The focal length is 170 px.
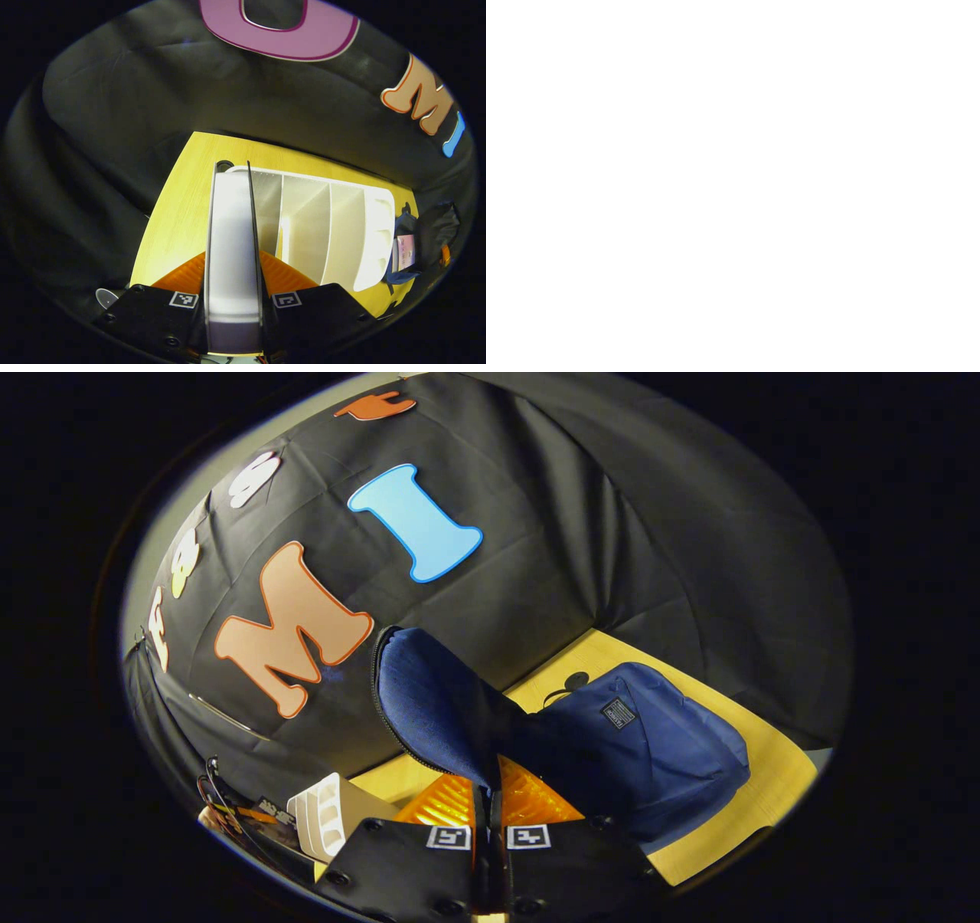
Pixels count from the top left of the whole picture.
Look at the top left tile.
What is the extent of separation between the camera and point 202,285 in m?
0.083

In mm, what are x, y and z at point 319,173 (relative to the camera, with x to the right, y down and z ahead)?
(216, -28, 424)

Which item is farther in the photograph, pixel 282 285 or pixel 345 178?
pixel 345 178

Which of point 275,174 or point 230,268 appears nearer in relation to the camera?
point 230,268

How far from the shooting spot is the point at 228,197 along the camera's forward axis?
0.156 m

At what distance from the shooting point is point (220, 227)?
128 millimetres

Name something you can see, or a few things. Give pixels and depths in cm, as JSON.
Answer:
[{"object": "book", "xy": [232, 238], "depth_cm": 12.0}]

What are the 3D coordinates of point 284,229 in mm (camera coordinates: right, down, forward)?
(89, 117, 325)

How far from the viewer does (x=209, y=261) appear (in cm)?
10.3

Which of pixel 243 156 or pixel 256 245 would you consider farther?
pixel 243 156

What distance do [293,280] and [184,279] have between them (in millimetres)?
74

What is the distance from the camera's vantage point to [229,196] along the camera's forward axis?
15.7 centimetres

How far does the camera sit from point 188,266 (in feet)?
0.346

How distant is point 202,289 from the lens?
0.079 metres

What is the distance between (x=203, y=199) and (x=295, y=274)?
0.898ft

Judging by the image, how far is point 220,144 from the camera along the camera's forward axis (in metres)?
0.421

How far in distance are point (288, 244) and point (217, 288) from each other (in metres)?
0.248

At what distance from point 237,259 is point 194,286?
39 mm
